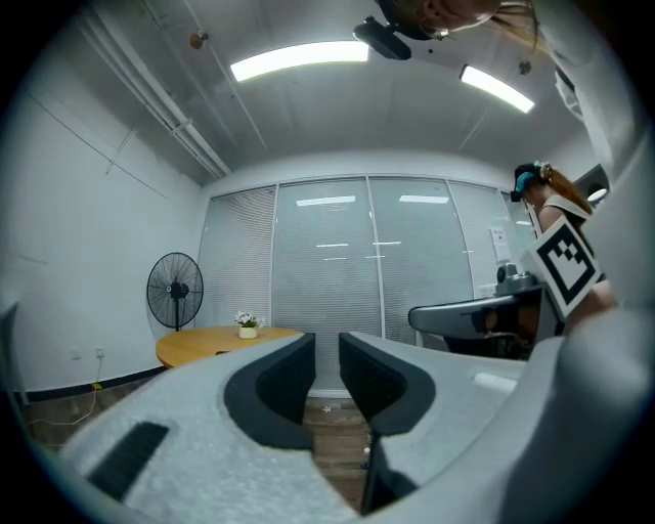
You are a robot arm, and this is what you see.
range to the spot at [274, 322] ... 57.5 in
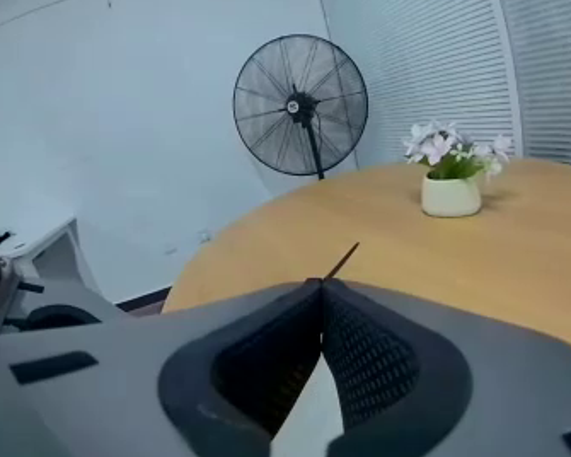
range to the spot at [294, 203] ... 30.9 in
